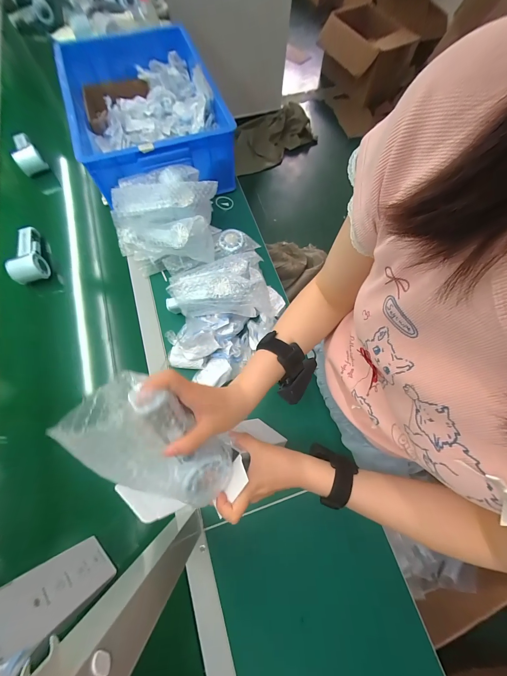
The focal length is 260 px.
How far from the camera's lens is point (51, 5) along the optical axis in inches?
33.12

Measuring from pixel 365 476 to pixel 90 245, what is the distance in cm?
147.9

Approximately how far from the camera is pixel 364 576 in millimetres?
674

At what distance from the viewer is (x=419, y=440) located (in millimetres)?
209

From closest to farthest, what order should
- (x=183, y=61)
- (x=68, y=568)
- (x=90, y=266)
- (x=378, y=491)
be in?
(x=378, y=491) < (x=68, y=568) < (x=183, y=61) < (x=90, y=266)

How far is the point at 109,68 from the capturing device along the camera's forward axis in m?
0.716

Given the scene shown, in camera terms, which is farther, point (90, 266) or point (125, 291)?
point (125, 291)

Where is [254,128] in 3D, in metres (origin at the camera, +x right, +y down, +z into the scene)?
(0.004, -1.494, 1.830)

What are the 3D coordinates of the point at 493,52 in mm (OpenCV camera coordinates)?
(146, -174, 157)

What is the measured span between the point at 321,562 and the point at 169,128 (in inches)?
48.39

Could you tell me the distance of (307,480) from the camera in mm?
319

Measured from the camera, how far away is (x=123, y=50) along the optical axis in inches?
27.32

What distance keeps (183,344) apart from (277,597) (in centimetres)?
69.4

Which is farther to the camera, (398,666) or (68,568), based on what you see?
(398,666)

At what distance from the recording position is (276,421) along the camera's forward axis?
1.669 feet

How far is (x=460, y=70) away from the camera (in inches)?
6.50

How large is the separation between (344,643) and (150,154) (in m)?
1.141

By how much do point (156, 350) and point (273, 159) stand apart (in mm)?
1832

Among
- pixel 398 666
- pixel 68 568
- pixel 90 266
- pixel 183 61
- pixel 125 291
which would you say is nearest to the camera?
pixel 68 568

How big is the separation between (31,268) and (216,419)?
1.934 ft

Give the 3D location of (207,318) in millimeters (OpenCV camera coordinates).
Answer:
(-100, -42, 551)

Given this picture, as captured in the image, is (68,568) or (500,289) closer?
(500,289)

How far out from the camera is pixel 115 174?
0.551m
